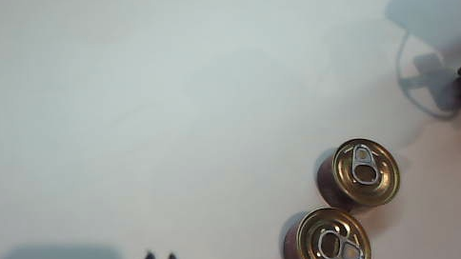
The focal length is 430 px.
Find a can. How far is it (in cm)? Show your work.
Location: (326, 245)
Endpoints: (283, 252), (369, 244)
Apparent size = √((369 − 283)² + (252 − 244)²) = 86 px
Real size ≈ 6.2 cm
Distance from the camera = focal length × real size ÷ apparent size = 430 × 6.2 ÷ 86 = 31.0 cm
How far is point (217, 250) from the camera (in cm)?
33.0
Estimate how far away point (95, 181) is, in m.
0.342
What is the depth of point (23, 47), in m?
0.387
